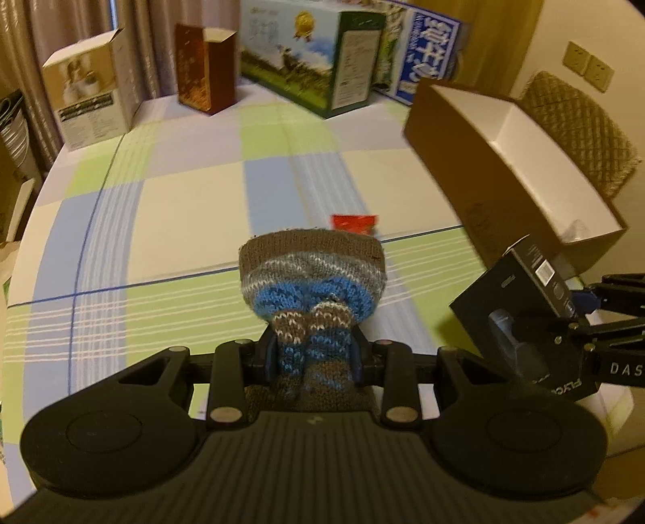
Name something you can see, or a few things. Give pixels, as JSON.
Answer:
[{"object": "wicker chair", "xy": [577, 128]}]

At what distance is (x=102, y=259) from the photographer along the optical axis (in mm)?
283

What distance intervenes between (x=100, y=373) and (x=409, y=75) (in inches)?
26.94

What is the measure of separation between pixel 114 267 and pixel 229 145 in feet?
0.803

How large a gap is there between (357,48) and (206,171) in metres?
0.312

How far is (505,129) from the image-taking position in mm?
488

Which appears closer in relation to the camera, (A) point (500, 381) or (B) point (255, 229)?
(A) point (500, 381)

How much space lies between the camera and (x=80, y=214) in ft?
1.033

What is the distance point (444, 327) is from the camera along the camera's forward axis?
281mm

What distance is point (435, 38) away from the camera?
0.418 meters

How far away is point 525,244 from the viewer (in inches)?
6.74

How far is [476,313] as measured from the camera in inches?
7.97

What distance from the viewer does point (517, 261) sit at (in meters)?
0.163

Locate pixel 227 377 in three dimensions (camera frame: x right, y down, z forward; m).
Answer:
(-0.024, 0.034, 0.076)

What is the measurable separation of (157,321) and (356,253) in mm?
208

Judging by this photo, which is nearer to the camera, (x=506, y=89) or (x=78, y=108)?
(x=78, y=108)

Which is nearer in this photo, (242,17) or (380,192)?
(380,192)

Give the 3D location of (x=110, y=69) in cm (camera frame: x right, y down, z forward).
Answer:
(-32.1, -29.2, 32.0)
